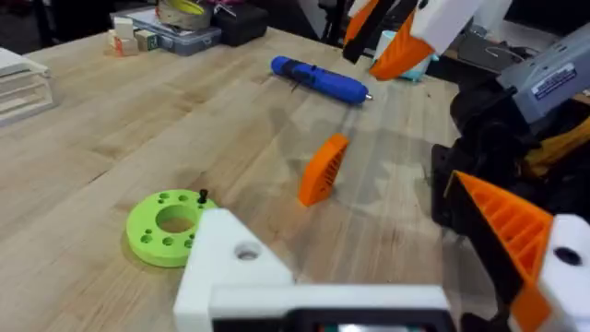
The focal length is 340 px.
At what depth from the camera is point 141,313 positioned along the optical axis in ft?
0.883

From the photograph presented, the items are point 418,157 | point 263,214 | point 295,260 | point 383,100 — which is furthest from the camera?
point 383,100

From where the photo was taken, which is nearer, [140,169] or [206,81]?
[140,169]

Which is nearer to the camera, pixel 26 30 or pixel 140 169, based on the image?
pixel 140 169

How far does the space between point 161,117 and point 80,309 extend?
29.8cm

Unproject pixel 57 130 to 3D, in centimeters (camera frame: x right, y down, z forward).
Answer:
(-29.9, -4.9, 42.7)

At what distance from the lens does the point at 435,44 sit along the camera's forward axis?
0.281 m

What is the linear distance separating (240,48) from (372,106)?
1.112 ft

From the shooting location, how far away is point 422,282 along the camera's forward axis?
34.9cm

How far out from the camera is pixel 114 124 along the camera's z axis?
0.458 metres

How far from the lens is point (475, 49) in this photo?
1.608 meters

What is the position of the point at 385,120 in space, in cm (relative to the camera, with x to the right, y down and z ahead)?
(17.7, -9.3, 63.5)

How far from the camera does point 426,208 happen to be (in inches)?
17.60

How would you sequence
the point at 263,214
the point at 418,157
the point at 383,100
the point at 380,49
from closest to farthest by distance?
the point at 263,214, the point at 418,157, the point at 383,100, the point at 380,49

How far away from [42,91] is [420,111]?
65.1 centimetres

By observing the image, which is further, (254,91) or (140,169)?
(254,91)

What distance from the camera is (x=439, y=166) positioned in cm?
50.8

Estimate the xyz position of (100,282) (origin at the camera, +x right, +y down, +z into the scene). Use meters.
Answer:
(-0.161, 0.095, 0.283)

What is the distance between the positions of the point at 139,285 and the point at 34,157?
220 millimetres

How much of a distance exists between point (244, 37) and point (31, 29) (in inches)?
111.78

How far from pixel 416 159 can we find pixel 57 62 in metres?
0.618

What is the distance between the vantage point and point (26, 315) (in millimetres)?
252

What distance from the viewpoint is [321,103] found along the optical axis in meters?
0.635
